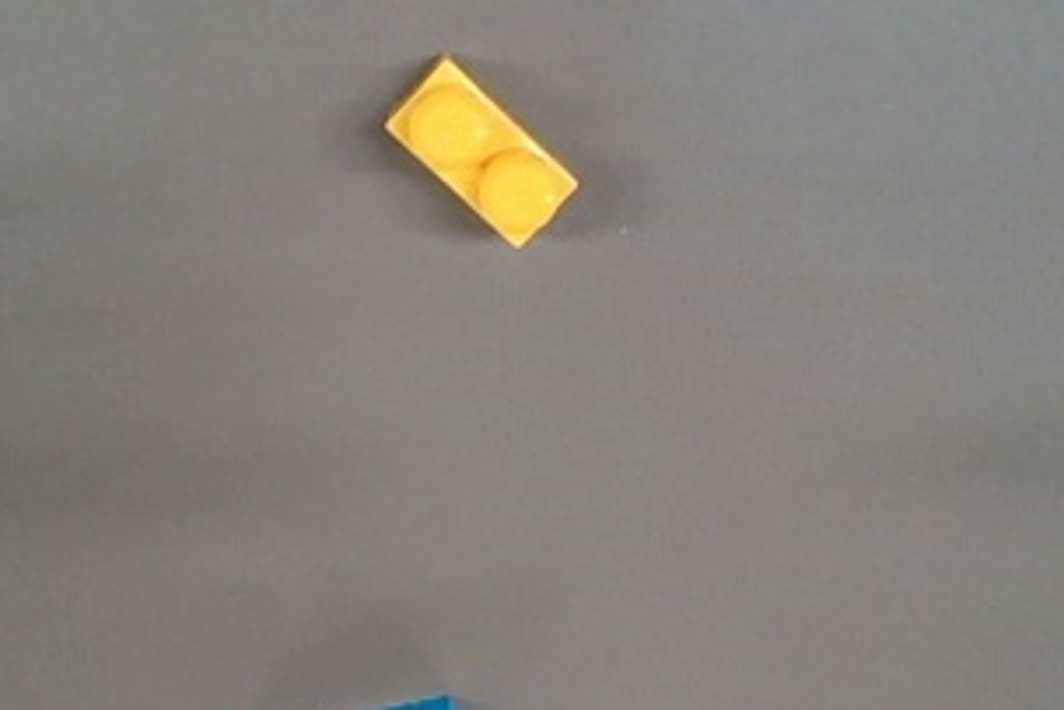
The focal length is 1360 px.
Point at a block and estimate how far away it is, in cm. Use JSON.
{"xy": [449, 124], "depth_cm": 44.9}
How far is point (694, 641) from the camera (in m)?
0.563
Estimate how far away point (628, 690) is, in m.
0.571
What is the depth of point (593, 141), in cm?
49.4
